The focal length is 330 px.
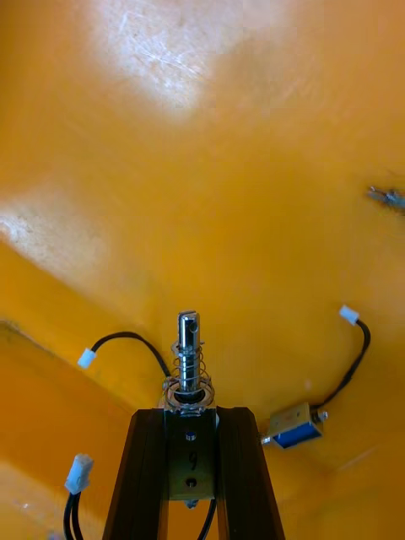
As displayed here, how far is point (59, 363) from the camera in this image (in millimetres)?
215

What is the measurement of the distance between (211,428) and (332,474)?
0.17 metres

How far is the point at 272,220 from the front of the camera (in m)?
0.16

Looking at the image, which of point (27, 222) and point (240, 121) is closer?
point (240, 121)

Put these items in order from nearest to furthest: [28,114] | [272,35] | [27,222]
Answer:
[272,35]
[28,114]
[27,222]

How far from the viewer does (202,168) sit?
0.16 m

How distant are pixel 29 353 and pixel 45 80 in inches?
6.21

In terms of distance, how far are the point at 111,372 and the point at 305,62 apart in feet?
0.65

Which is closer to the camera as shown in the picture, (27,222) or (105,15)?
(105,15)

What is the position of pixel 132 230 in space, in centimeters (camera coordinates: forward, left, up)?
(17.5, 3.3, 1.6)

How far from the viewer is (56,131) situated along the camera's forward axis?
16.1cm

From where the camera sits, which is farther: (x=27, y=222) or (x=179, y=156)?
(x=27, y=222)

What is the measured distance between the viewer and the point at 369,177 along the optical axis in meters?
0.15

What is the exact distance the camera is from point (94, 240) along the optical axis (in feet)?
0.59

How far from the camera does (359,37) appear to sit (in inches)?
5.11

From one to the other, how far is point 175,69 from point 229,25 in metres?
0.03

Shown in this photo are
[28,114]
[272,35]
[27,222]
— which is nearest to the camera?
[272,35]

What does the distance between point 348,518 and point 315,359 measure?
0.318ft

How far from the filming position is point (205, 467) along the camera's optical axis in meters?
0.10

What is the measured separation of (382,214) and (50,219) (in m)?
0.17

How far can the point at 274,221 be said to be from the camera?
16.1cm

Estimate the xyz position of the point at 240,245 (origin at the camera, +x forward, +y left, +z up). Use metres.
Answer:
(0.169, -0.023, 0.008)

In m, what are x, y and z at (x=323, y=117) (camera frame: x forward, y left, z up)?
(0.142, -0.056, 0.062)
